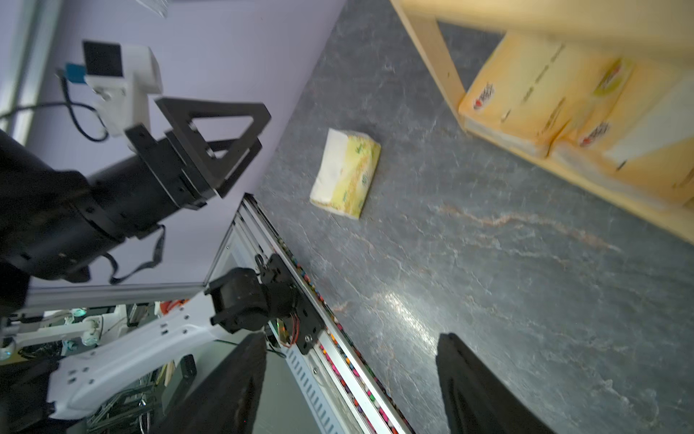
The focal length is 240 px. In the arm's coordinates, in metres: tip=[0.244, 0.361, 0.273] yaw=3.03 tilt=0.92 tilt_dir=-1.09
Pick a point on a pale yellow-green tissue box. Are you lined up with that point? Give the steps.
Pale yellow-green tissue box: at (352, 151)
Where the gripper would land if lowered straight down: (475, 304)
Offset right in the picture ≈ -0.151 m
Offset up in the picture ≈ 0.218 m
Picture right, in the arm's axes = (cos(yaw), sin(yaw)) = (cos(3.03), sin(3.03)) = (-0.994, 0.111)
Picture up, in the arm's axes = (-sin(yaw), cos(yaw)) = (-0.111, -0.994)
Move = offset right × picture right + offset up × picture up = -0.151 × (-0.994, 0.111) + 0.218 × (-0.111, -0.994) = (0.126, -0.233) m
Target = tip + move = (0.244, 0.361) + (0.126, -0.233) = (0.370, 0.128) m
Distance to move = √(0.126² + (-0.233)²) = 0.265 m
Lined up (within 0.02 m)? 0.265 ≥ 0.02, so no
